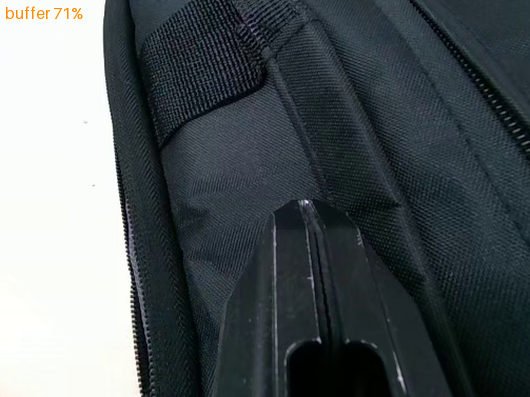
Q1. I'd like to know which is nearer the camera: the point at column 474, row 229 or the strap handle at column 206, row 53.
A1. The point at column 474, row 229

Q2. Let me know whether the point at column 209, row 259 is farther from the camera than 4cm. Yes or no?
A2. Yes

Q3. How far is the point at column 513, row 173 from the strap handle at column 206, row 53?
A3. 9.0cm

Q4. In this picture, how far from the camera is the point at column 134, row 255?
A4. 10.8cm

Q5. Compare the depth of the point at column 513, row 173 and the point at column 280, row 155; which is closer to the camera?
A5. The point at column 513, row 173

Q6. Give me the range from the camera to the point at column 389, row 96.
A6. 9.9cm

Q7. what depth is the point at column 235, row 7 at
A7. 12.3cm

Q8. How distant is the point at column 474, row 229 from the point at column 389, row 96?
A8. 3.7cm

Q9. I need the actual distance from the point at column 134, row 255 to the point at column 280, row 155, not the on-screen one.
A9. 4.6cm

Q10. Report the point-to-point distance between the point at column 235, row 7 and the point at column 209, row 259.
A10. 7.6cm

